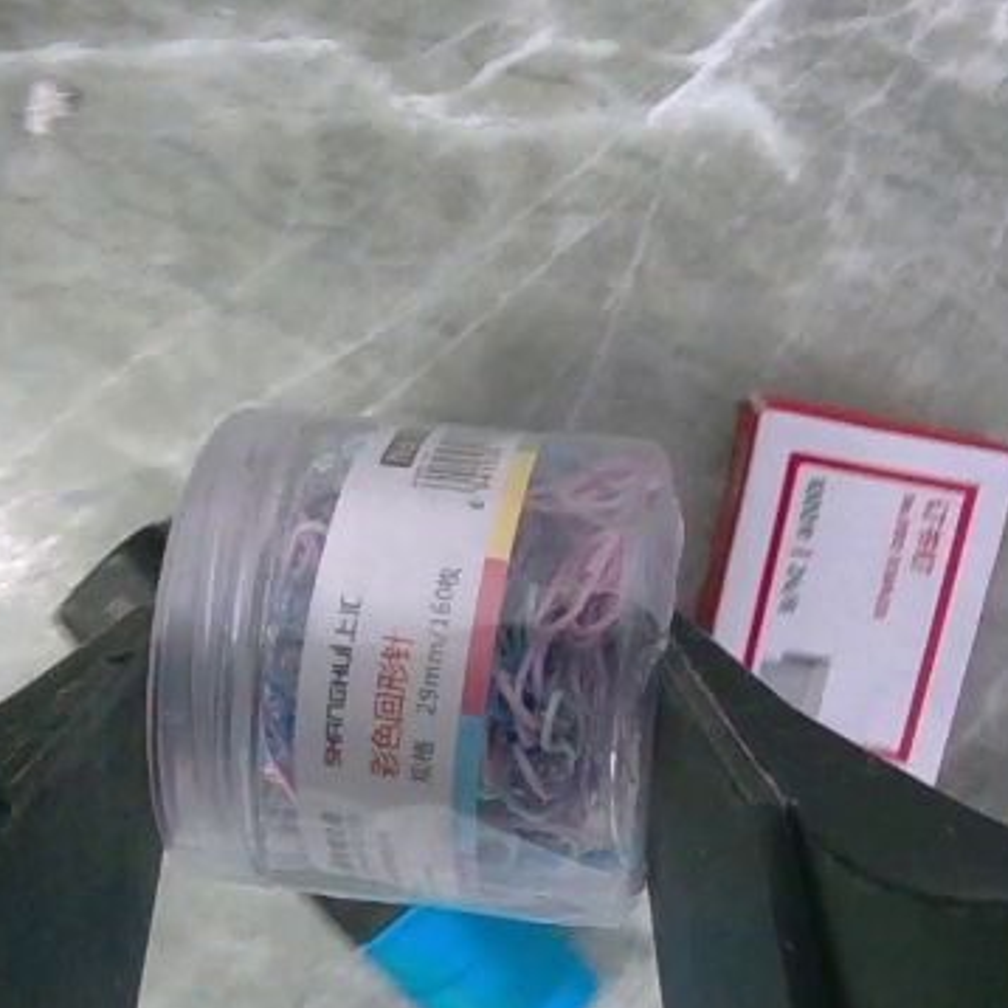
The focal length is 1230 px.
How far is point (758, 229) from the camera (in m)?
0.18
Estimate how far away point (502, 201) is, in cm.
18.9
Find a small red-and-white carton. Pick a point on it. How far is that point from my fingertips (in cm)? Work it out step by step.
Where the fingertips would meet: at (414, 638), depth ≈ 14.9 cm
Small red-and-white carton: at (865, 502), depth ≈ 17.5 cm
Ahead = object depth - fingertip depth = 17.5 - 14.9 = 2.6 cm
Right of the fingertips ≈ 6.4 cm
Down from the fingertips ≈ -1.6 cm
Straight-line distance = sqrt(ahead^2 + right^2 + down^2) = sqrt(2.6^2 + 6.4^2 + (-1.6)^2) = 7.1 cm
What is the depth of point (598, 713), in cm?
12.4
